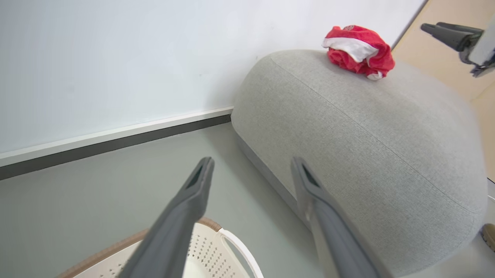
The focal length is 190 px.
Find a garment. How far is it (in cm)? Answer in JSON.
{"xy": [360, 52], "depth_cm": 37.1}
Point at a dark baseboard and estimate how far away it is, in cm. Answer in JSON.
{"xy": [121, 144], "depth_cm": 51.9}
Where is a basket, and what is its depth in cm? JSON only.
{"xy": [212, 261], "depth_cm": 35.6}
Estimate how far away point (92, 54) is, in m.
0.347
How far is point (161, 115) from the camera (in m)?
0.543
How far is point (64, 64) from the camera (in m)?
0.329
